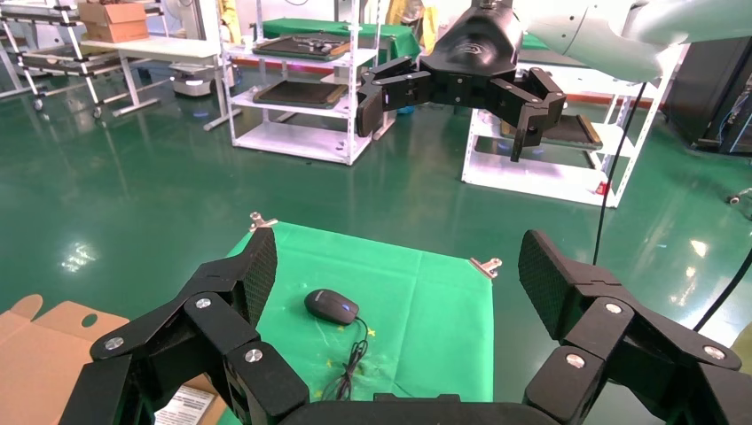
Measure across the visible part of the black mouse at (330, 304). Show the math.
Real span ≈ 4.9 cm
Opposite edges: (326, 319), (335, 292)
Span in pixels = √((335 − 326)² + (319 − 292)²) = 28 px
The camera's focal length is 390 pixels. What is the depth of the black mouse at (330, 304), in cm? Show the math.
Distance = focal length × real span / span in pixels = 390 × 4.9 / 28 = 68.3 cm
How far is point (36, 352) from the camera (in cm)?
62.8
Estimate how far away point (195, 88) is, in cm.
364.3
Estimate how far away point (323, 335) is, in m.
0.674
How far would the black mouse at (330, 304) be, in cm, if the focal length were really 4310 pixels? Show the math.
Distance = focal length × real span / span in pixels = 4310 × 4.9 / 28 = 754.2 cm
